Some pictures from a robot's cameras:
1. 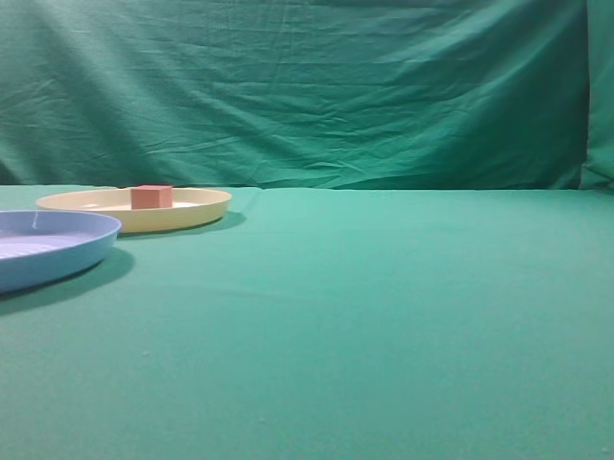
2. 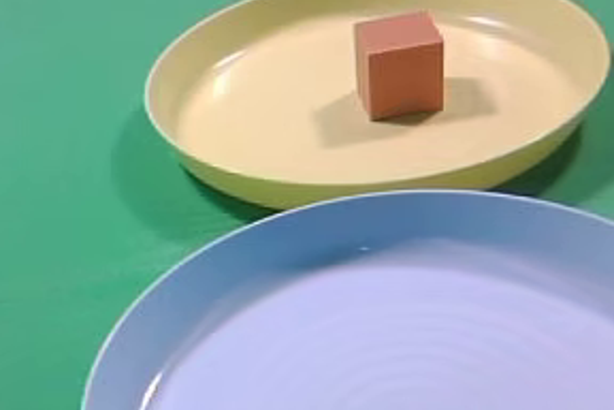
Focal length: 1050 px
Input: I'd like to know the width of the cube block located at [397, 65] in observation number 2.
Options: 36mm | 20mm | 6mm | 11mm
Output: 36mm
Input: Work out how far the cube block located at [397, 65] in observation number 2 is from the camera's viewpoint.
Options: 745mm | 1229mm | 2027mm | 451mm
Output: 451mm
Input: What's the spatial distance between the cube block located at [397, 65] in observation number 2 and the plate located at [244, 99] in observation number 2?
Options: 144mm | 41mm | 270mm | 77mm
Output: 77mm
